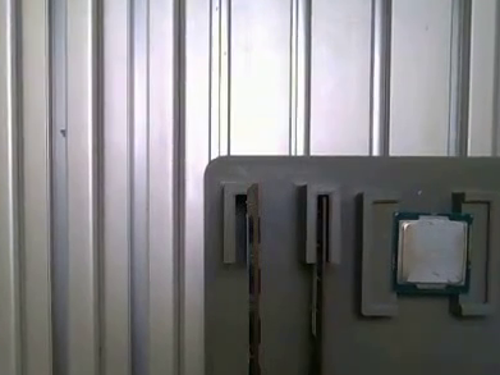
Does a 0.02 metres opening suffice to grasp the square silver CPU chip @ x=430, y=260 across its width? Write 1 for yes and 0 for no.
=> 0
